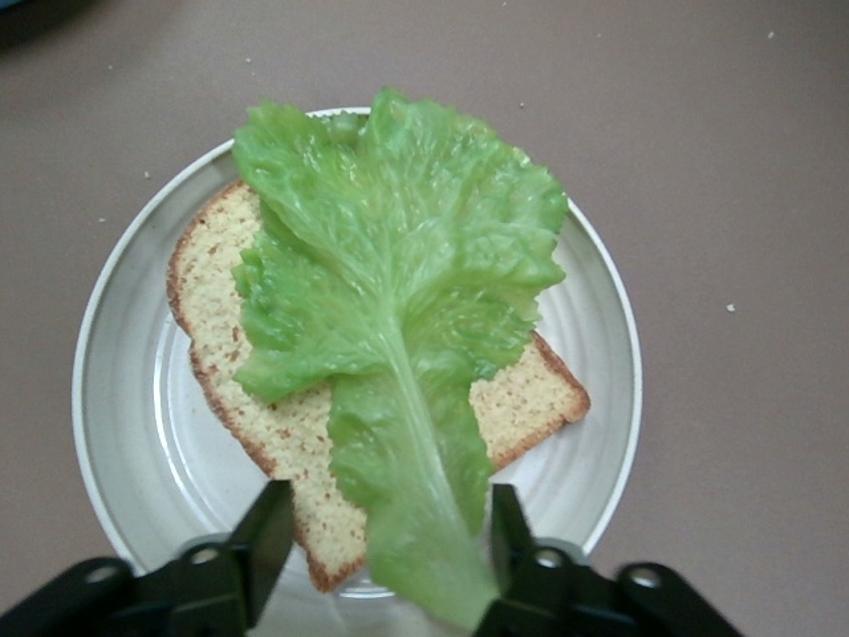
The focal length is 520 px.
Query: How much more forward travel do the fingers need to be level with the plate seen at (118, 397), in m? A rough figure will do.
Result: 0.03 m
Query: how far to the leaf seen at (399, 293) from the fingertips
In m, please. A rough figure will do.
Result: 0.07 m
Query: fingertips—the bread distance, in m? A rough figure will do.
Result: 0.09 m
Query: in gripper frame, up/down to the plate, in m? A rough figure will do.
Result: 0.03 m up
Query: Looking down from my wrist, is the plate off to my left? Write 1 for yes and 0 for no.
Result: 1
